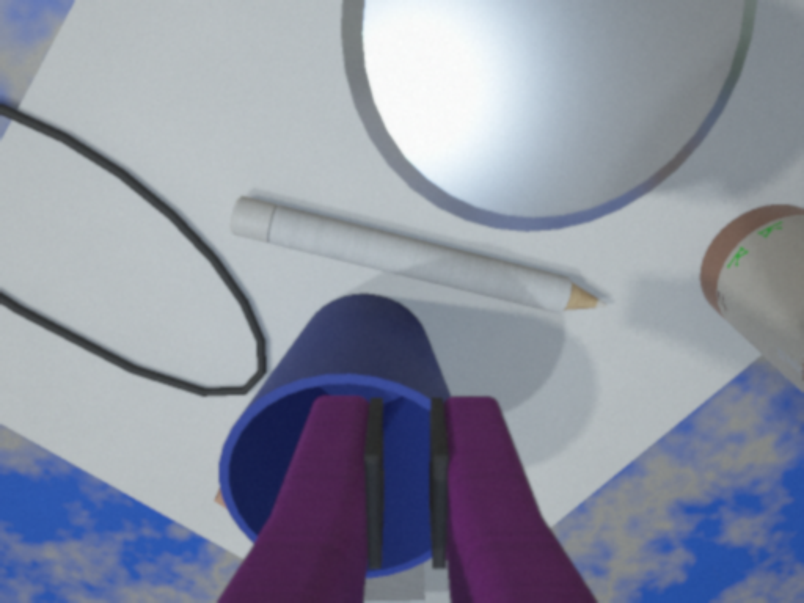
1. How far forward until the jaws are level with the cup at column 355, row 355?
About 7.1 cm.
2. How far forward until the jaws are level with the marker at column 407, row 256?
About 12.4 cm.
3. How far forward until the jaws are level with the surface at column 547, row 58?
About 1.5 cm.
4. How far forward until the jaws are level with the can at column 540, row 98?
About 1.5 cm.
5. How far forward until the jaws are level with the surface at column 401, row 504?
About 8.2 cm.
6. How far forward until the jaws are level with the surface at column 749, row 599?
About 14.7 cm.
